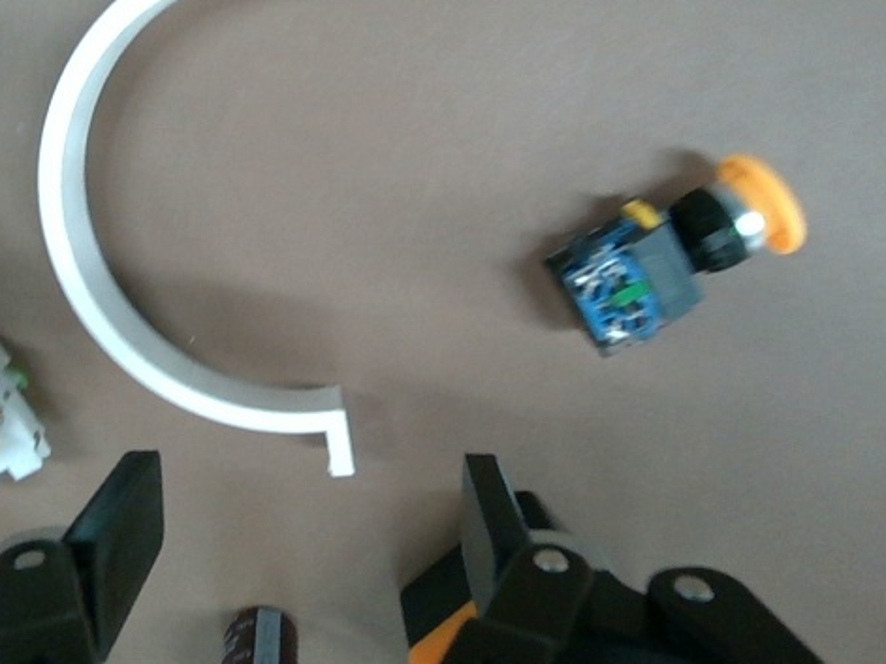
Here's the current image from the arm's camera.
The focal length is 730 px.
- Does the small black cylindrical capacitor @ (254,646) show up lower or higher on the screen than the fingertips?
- The small black cylindrical capacitor @ (254,646) is lower in the photo.
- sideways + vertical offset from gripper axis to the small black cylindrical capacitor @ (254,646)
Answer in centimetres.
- It's 2.7 cm left and 9.9 cm down in the gripper's frame.
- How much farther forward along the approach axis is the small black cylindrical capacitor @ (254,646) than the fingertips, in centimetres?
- 9.6 cm or so.
